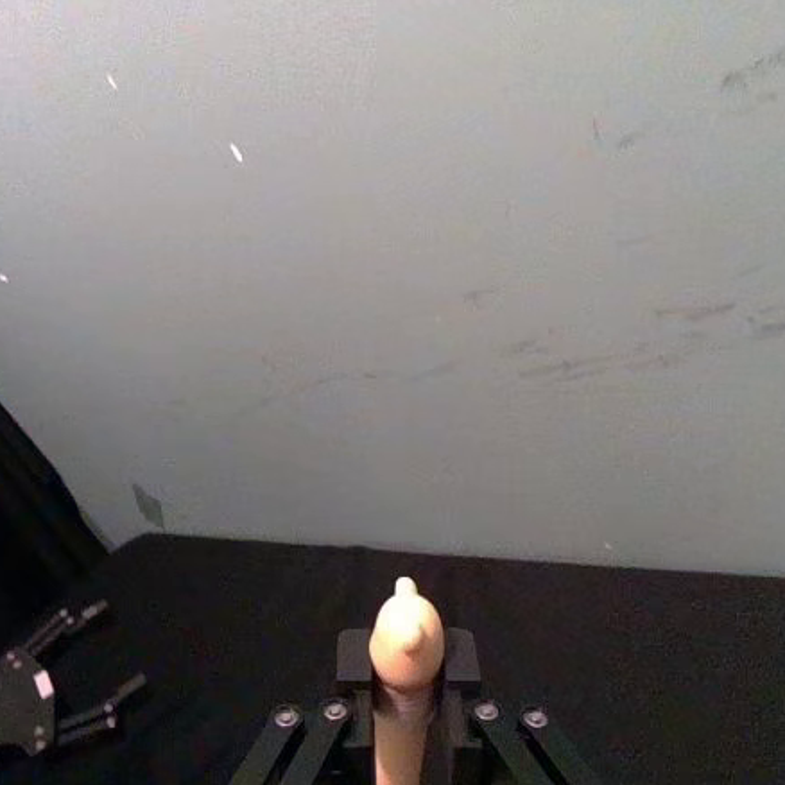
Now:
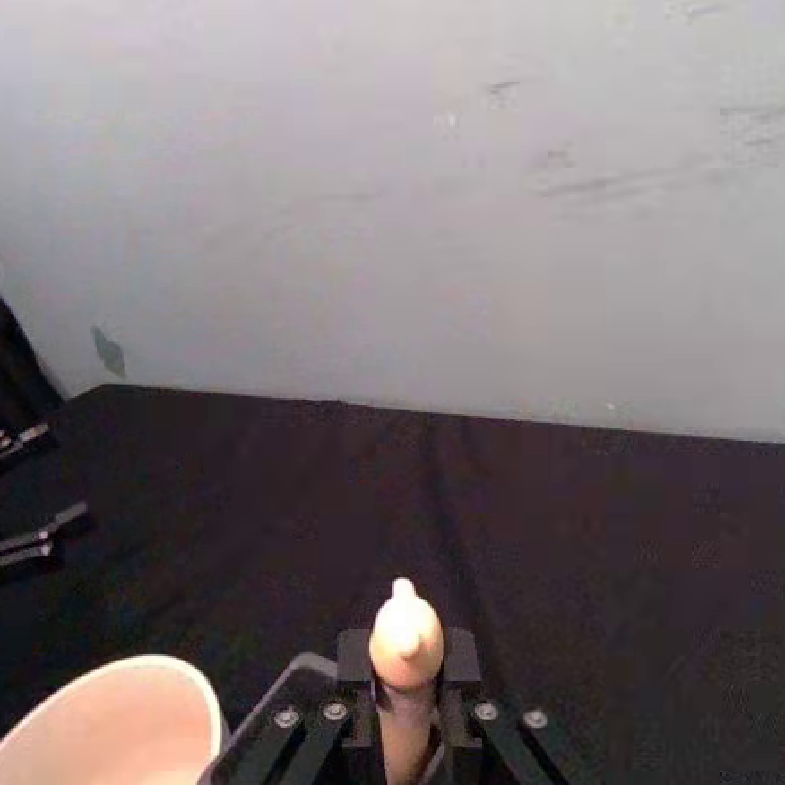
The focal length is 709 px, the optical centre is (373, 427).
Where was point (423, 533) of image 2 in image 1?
hidden
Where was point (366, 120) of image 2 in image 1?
[366, 319]
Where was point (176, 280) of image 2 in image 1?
[209, 444]
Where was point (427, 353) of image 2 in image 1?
[438, 504]
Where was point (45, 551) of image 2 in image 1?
[111, 723]
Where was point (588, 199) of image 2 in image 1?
[560, 378]
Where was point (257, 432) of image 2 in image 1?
[289, 581]
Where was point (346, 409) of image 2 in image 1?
[370, 554]
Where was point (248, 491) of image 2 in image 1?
[285, 641]
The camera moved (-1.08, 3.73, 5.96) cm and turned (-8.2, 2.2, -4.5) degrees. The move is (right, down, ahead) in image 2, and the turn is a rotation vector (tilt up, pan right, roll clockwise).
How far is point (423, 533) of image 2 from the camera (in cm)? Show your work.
Same point in image 1: hidden, so can't triangulate
Estimated depth ≈ 43.9 cm
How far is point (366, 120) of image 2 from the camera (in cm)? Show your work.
Same point in image 1: (366, 319)
Lens distortion: small
Without the rotation = (366, 319) rotated by (8.2, -2.2, 4.5) degrees = (351, 211)
Shift in y = 211 - 120 = 91 px
Pixels from centre = 211 - 427 = -216 px
Depth = (focal length · move down - pixels from centre · move ahead) / shift = (709 · 3.73 - (-216) · 5.96) / 91 = (2644.57 - (-1287.36)) / 91 = 3931.93 / 91 = 43.2 cm
